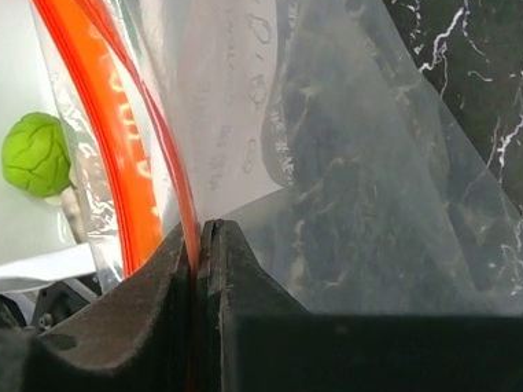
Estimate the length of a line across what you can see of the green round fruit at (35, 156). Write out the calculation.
Physical size ≈ 6.8 cm
Edges: (35, 113), (35, 196)
Apparent size = 196 − 113 = 83 px
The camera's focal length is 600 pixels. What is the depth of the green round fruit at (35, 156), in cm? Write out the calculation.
Distance from the camera = focal length × physical size ÷ apparent size = 600 × 6.8 ÷ 83 = 49.2 cm
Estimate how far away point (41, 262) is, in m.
0.313
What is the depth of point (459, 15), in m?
0.332
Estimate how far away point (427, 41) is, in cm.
34.3
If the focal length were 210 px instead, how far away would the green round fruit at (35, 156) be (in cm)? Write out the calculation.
Distance from the camera = focal length × physical size ÷ apparent size = 210 × 6.8 ÷ 83 = 17.2 cm
